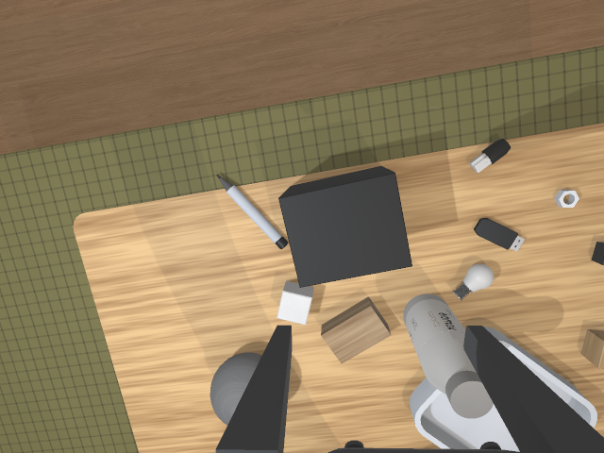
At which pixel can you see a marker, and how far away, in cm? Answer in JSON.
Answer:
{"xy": [254, 213], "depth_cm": 39.7}

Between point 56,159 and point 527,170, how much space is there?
1.564ft

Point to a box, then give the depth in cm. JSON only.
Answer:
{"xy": [345, 226], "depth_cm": 30.9}

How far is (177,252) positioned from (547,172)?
1.248 ft

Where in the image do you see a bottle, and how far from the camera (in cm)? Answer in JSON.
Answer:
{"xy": [445, 355], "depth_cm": 30.7}

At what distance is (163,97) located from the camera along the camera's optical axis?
4.205 ft

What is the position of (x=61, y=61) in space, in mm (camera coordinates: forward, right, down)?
(1284, -783, -537)

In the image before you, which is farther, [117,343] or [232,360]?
[117,343]

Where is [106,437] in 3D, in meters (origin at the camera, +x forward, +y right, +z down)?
(0.482, -0.240, 0.258)

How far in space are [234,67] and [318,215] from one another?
1082mm

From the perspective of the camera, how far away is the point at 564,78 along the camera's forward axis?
1.184 ft

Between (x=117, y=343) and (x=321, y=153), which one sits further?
(x=117, y=343)

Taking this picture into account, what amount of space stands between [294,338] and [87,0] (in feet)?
4.39

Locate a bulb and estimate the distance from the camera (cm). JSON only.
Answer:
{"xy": [475, 280], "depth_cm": 38.2}

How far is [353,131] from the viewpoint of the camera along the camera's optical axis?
15.16 inches

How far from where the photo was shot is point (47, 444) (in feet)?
1.61

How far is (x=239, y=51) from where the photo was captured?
1234 mm

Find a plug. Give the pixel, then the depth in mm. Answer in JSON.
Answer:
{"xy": [490, 155], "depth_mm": 365}

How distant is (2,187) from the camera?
1.398 ft

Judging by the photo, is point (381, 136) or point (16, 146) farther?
point (16, 146)

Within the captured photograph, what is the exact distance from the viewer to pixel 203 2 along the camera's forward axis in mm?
1213

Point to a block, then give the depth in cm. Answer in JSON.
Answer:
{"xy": [295, 303], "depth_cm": 39.3}

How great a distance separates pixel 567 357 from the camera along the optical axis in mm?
413
